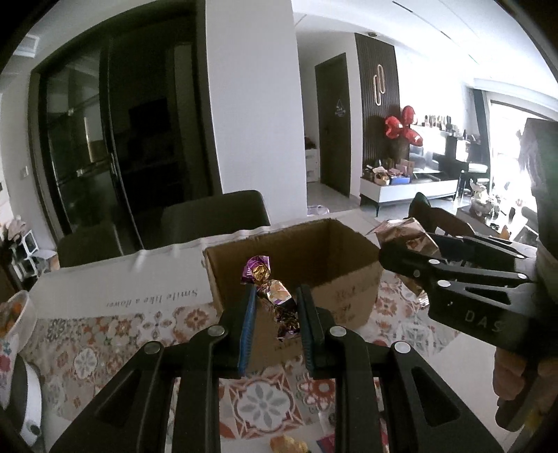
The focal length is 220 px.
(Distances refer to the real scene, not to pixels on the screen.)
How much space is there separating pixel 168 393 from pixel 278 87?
4.908 feet

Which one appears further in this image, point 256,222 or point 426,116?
point 426,116

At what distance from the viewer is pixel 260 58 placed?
100.9 cm

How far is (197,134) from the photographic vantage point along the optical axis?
4.110ft

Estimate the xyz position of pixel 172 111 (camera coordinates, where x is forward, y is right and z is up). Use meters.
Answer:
(1.188, -0.730, 0.882)

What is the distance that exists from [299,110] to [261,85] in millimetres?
310

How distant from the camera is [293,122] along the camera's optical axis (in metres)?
1.289

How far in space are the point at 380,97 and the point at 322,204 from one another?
65.06 inches

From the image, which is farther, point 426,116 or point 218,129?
point 426,116

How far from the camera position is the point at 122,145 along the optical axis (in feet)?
3.692

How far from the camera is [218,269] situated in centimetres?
33.8

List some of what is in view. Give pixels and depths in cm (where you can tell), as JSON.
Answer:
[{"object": "table", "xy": [105, 289], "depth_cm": 45.7}, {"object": "white bowl", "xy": [24, 315]}, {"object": "twisted candy", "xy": [276, 296], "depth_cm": 11.7}, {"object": "cardboard box", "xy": [349, 275], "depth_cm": 24.3}, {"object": "patterned tablecloth", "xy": [91, 352]}, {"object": "tan biscuit packet", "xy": [406, 232], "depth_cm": 14.3}]

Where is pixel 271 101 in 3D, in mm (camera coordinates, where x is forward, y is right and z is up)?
(1180, -32, 872)

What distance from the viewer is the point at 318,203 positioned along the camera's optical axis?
2847 millimetres

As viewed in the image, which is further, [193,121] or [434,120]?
[434,120]

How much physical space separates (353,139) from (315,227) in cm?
257.6

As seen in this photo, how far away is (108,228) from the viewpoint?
0.598 metres

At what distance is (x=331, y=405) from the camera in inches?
8.77
